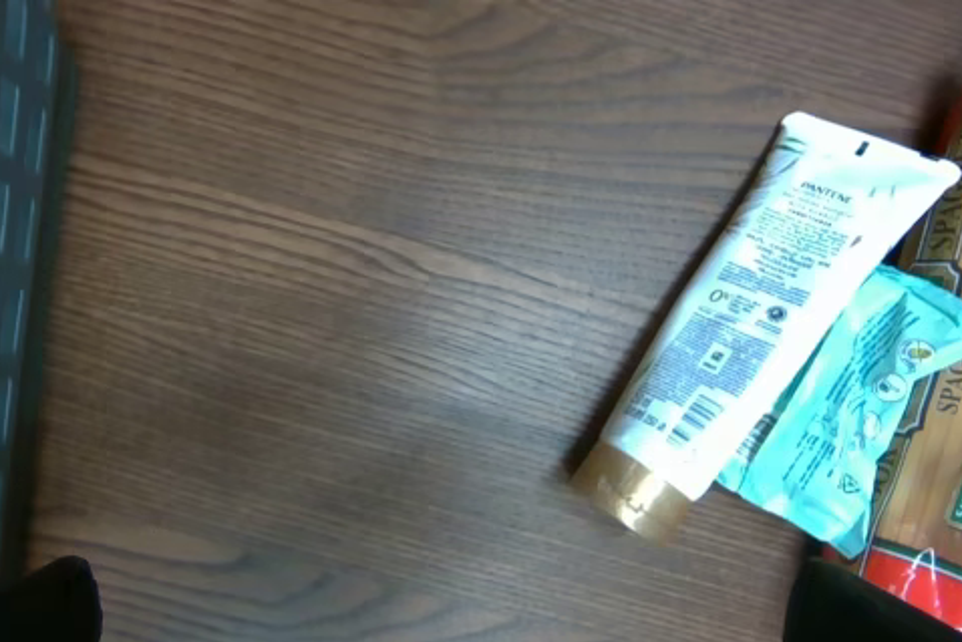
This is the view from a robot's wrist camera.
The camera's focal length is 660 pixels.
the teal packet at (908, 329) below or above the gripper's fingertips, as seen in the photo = above
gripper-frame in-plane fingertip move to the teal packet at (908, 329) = 205mm right; 37mm down
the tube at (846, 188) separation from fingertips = 289mm
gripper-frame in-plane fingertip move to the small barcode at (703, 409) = 114mm right; 64mm down
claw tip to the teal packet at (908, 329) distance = 280mm
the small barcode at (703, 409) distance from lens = 272mm
